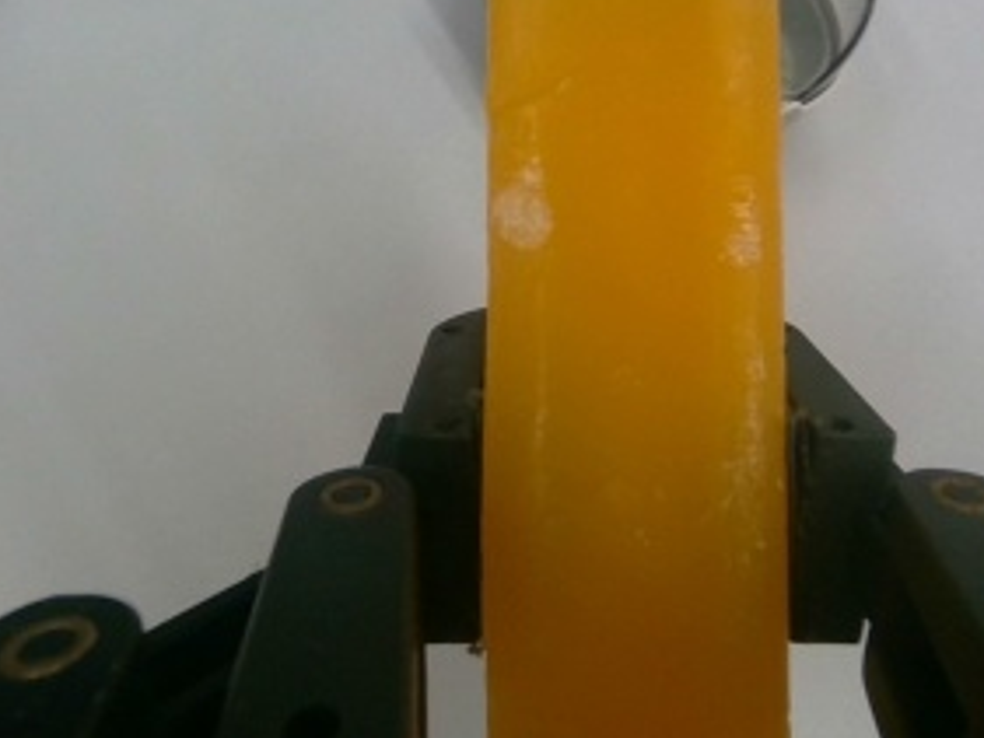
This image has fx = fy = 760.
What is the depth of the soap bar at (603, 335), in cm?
7.6
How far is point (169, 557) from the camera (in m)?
0.21
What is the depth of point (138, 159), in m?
0.24
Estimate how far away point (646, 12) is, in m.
0.08
